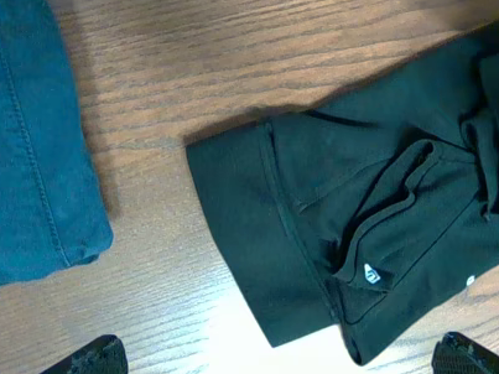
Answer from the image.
Question: How much lateral travel brings the tool tip in line with the fabric at pixel column 365, row 192, in cm?
Answer: right: 7.4cm

Question: Depth estimate for the fabric at pixel column 365, row 192, please. (in cm)
Answer: 35.2cm

